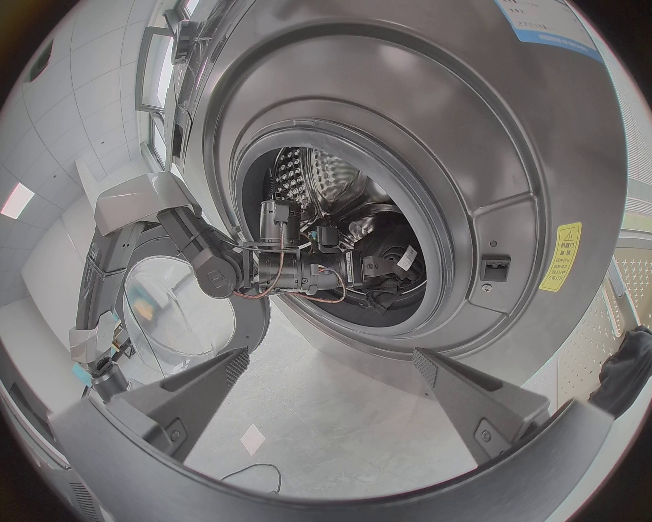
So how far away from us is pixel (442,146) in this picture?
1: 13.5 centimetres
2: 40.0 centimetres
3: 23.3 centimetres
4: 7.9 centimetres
4: 7.9 centimetres
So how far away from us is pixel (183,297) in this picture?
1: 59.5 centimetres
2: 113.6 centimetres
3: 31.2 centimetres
3: 31.2 centimetres
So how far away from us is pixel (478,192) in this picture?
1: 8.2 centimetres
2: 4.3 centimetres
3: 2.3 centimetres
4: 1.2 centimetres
1: 8.2 centimetres
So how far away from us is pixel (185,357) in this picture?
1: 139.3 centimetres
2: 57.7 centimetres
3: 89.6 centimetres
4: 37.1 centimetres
4: 37.1 centimetres
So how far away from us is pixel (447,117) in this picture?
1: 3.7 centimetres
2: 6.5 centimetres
2: 6.5 centimetres
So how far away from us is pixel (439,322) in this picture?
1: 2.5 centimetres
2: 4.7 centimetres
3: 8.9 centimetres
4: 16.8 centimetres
4: 16.8 centimetres
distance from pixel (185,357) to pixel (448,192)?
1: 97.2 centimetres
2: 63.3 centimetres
2: 63.3 centimetres
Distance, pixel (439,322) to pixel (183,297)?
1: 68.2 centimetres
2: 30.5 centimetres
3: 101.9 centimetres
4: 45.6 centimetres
4: 45.6 centimetres
